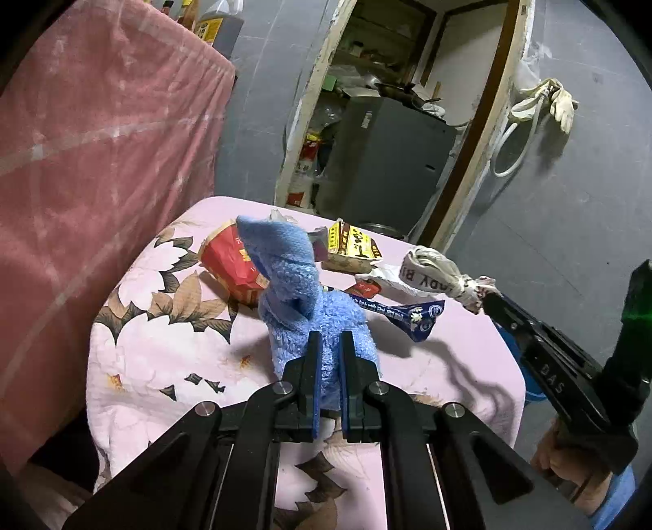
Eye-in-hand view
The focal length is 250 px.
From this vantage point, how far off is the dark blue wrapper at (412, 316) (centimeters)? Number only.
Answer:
18.2
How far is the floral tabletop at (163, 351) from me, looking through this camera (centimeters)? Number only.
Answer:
13.4
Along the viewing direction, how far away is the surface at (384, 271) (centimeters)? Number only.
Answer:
29.2
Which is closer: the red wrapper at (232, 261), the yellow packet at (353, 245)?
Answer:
red wrapper
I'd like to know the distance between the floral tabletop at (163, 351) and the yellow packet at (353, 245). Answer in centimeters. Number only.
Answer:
25.6
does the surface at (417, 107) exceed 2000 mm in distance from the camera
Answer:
no
